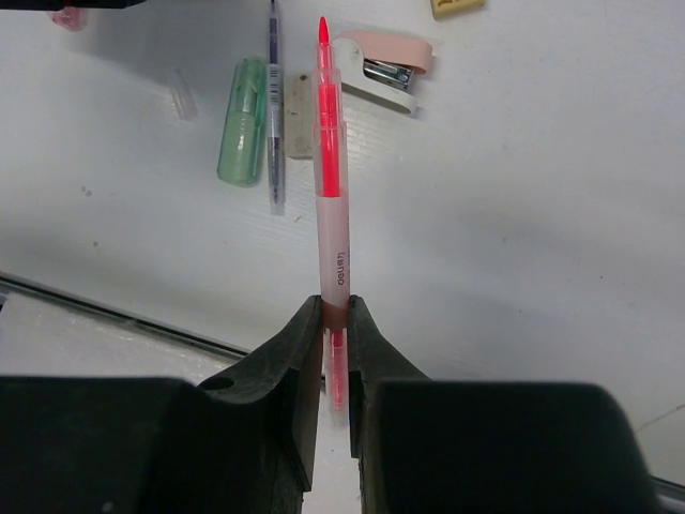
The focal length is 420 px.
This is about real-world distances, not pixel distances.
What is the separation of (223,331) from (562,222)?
0.847 ft

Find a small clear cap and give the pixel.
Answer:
(182, 94)

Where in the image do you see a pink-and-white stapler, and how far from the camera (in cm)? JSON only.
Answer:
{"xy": [380, 64], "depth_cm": 26.0}

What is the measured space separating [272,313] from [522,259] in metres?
0.18

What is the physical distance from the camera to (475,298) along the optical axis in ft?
0.98

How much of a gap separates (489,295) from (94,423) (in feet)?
0.95

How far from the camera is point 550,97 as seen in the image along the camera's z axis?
0.898ft

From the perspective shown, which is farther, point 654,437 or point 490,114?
point 654,437

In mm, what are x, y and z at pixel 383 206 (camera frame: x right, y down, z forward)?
(22, -33, 295)

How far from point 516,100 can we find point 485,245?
99mm

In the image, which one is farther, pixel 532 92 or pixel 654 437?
pixel 654 437

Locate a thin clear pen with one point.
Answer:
[275, 107]

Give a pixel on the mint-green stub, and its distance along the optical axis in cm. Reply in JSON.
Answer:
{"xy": [243, 134], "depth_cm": 28.5}

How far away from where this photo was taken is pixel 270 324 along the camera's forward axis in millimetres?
317

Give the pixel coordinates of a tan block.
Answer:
(458, 5)

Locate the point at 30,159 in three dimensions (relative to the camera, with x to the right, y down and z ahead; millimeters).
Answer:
(-243, -72, 314)

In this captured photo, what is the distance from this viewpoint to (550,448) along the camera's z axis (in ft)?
0.10

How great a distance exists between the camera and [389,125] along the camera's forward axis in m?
0.29

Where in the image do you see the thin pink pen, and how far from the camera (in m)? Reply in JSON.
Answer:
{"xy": [330, 161], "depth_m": 0.135}

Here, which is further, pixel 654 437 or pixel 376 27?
pixel 654 437

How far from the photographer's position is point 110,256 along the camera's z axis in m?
0.32

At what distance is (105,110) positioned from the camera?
303 millimetres

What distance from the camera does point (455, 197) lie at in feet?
0.95
